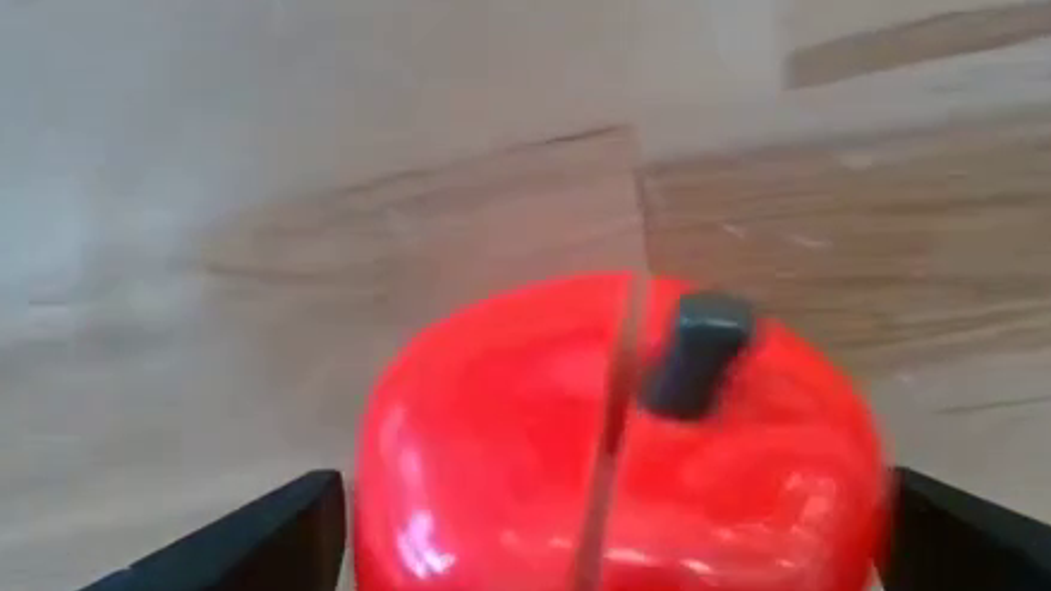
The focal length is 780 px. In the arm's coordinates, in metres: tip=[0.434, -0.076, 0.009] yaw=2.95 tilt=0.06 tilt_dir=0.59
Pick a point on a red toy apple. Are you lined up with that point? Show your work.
Red toy apple: at (626, 477)
Where the gripper would land: (610, 501)
Error right in the image ≈ 0.000 m
Error up in the image ≈ 0.020 m
Image right, in the arm's axes = (cos(yaw), sin(yaw)) = (cos(2.95), sin(2.95)) = (-0.982, 0.190)
Image up, in the arm's axes = (-sin(yaw), cos(yaw)) = (-0.190, -0.982)
Move = error right × image right + error up × image up = 0.000 × (-0.982, 0.190) + 0.020 × (-0.190, -0.982) = (-0.004, -0.020) m
Goal = tip + move = (0.434, -0.076) + (-0.004, -0.020) = (0.430, -0.096) m
Length of the move = √((-0.004)² + (-0.020)²) = 0.02040 m
Lined up (within 0.02 m)? 0.02040 ≥ 0.02, so no
